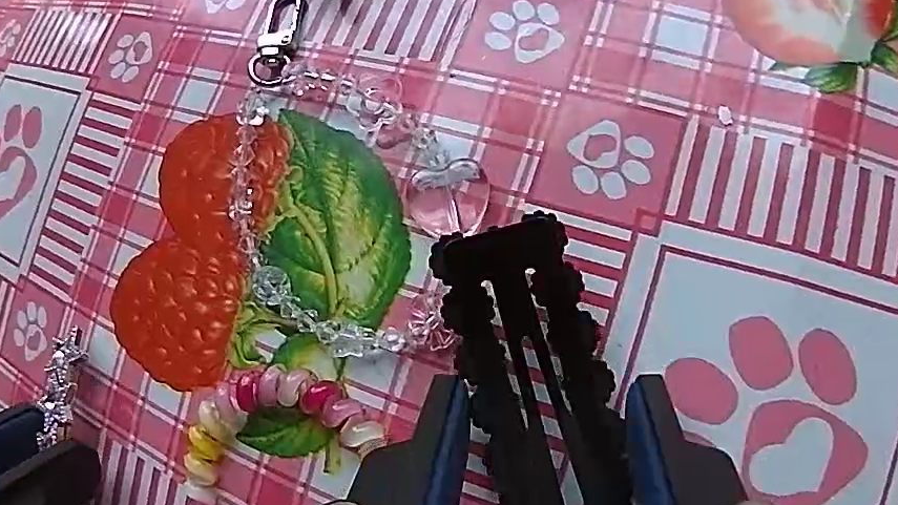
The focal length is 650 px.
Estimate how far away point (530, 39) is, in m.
0.16
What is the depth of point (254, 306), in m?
0.15
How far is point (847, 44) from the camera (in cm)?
14.5
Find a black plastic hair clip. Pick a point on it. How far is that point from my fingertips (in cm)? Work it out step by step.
Where the fingertips would meet: at (548, 413), depth ≈ 12.9 cm
Black plastic hair clip: at (528, 359), depth ≈ 12.9 cm
Ahead = object depth - fingertip depth = 12.9 - 12.9 = 0.0 cm
Right of the fingertips ≈ -0.4 cm
Down from the fingertips ≈ -1.1 cm
Distance = sqrt(ahead^2 + right^2 + down^2) = sqrt(0.0^2 + (-0.4)^2 + (-1.1)^2) = 1.2 cm
